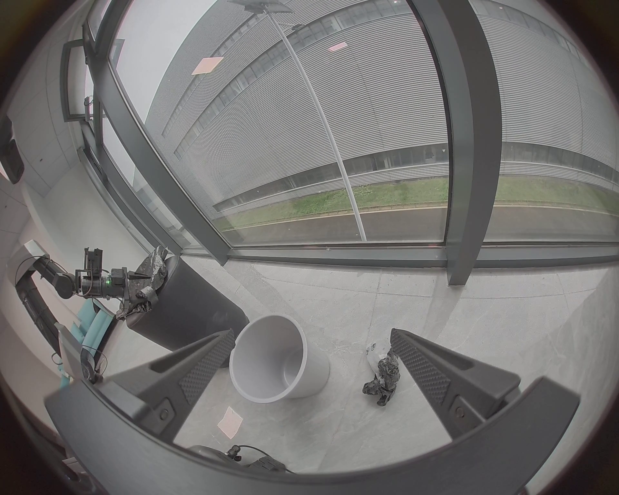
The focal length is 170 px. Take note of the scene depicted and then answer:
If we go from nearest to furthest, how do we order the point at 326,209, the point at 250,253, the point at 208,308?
the point at 208,308 < the point at 326,209 < the point at 250,253

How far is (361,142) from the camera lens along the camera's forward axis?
44.0 cm

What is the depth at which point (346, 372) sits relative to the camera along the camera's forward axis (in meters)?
0.447

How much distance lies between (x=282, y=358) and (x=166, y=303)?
43.1 centimetres

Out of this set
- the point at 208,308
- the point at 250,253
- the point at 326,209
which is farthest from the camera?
the point at 250,253

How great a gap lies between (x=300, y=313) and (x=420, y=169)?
685mm

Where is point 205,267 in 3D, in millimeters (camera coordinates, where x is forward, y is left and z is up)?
(1418, 973, -178)

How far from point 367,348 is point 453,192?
0.535m

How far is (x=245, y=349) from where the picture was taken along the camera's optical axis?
424mm

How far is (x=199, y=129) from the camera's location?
581 millimetres

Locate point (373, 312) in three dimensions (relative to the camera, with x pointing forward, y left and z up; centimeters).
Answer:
(55.6, -23.1, -22.9)

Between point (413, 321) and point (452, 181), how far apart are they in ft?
1.482

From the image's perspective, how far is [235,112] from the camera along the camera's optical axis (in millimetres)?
486

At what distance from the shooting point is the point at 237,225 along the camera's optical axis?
3.400 feet

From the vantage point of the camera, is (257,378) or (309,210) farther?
(309,210)

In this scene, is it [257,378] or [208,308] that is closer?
[257,378]

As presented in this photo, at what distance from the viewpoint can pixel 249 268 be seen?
3.558ft

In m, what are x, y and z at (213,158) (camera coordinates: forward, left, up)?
(0.690, 0.467, 0.440)

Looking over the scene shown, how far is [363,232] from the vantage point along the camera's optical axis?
0.694m

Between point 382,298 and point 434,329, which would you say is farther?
point 382,298

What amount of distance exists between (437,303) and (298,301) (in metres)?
0.554

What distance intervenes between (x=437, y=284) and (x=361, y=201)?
0.417 m

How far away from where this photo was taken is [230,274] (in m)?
1.144
